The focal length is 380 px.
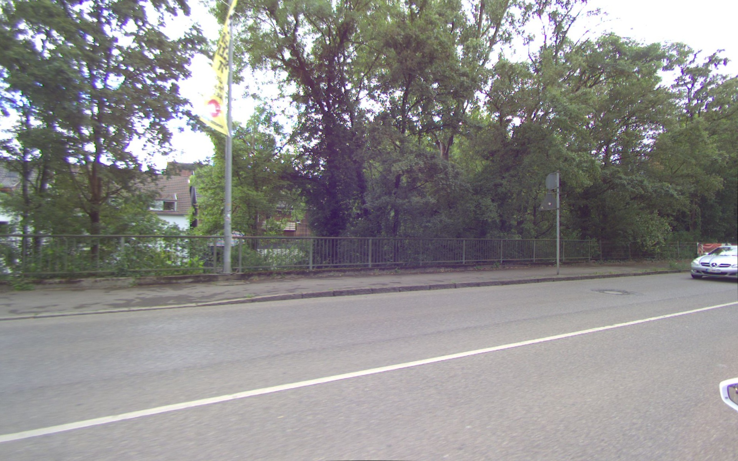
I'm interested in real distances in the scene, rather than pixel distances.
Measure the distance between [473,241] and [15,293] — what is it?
13.8 meters

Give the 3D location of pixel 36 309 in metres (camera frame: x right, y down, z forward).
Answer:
(-5.79, 1.26, 6.53)

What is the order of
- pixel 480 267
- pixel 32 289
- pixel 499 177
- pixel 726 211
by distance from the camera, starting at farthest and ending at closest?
1. pixel 726 211
2. pixel 499 177
3. pixel 480 267
4. pixel 32 289

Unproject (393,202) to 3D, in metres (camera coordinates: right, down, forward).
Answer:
(0.77, -1.03, 13.12)

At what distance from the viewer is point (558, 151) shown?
557 inches

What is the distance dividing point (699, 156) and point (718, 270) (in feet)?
30.3

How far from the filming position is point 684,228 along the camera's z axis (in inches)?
1036

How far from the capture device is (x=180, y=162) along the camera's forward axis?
11452 millimetres

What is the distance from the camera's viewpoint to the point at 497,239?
1694 cm

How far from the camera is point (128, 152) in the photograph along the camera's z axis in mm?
9564

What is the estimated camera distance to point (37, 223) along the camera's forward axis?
932cm

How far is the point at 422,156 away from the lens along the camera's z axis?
44.2 ft

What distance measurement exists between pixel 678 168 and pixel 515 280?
1781cm

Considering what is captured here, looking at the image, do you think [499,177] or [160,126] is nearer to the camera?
[160,126]

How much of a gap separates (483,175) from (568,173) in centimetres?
331

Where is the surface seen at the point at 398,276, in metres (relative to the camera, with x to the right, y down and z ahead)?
(0.81, 1.24, 11.34)

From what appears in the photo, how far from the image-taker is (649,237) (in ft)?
70.8

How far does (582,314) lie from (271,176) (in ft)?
41.8

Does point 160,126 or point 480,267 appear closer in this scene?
point 160,126

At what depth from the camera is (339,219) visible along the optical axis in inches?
706

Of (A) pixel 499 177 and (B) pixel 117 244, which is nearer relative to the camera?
(B) pixel 117 244

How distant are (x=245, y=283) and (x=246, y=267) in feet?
8.14

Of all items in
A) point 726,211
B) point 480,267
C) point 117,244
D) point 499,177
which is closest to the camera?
point 117,244
